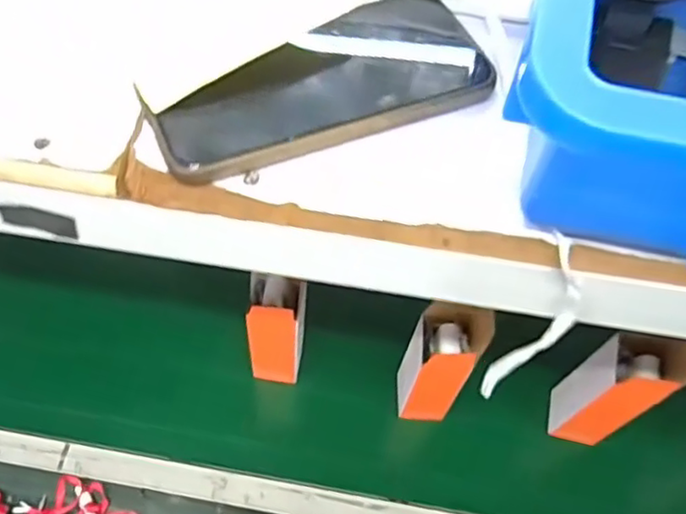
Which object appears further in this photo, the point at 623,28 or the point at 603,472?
the point at 603,472

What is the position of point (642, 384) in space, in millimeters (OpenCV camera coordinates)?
(306, 136, 659)

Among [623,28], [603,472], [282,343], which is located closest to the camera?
[623,28]

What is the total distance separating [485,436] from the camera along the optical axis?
2.868ft

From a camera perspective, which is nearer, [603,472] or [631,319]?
[631,319]

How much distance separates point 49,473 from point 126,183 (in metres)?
0.586

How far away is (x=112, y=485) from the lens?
0.711 m

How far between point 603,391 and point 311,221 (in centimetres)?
51.6

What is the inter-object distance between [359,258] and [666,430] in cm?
66.0

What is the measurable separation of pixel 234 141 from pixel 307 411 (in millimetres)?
655

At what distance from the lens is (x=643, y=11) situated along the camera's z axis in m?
0.296

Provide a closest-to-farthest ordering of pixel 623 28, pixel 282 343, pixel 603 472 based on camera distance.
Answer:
pixel 623 28 < pixel 282 343 < pixel 603 472

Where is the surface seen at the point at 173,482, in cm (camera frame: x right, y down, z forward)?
(-21.2, 28.1, 73.0)

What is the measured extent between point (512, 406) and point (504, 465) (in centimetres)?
10.4

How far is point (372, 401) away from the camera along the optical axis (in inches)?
34.46

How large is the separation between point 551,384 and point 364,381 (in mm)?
246

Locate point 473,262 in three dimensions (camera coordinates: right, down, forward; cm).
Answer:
(6.7, 0.6, 34.0)

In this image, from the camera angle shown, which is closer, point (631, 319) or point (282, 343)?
point (631, 319)

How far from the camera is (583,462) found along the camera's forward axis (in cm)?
86.8

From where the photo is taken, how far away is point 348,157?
0.301 meters

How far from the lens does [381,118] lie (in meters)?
0.306

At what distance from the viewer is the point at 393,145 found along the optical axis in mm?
305

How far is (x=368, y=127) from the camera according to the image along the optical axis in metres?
0.305
